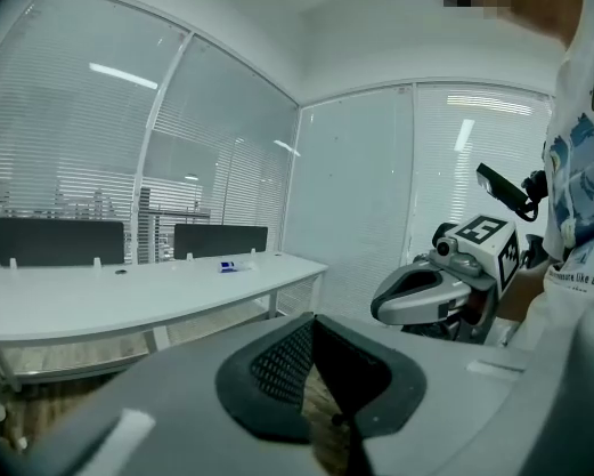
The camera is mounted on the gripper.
Give me the depth of point (413, 163). 3.2 ft
How far would I have to move to get from point (228, 202) to point (290, 82) in a straight line? 4.5 ft
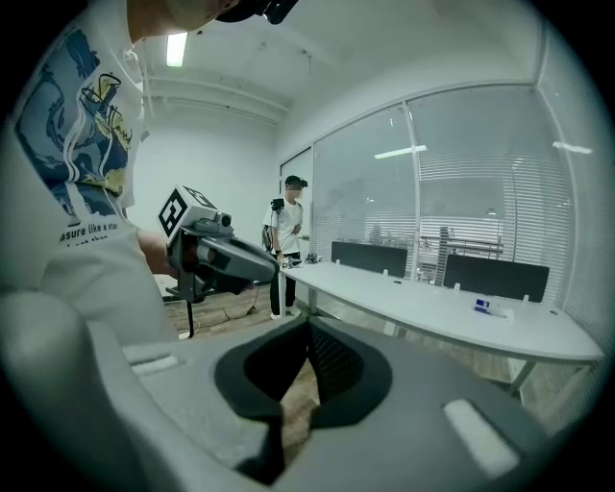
Give me the depth of the person at (289, 240). 5.2 ft
How far would I have to move to get from the bench at (432, 307) to the person at (289, 240) in a straight line? 4.5 ft
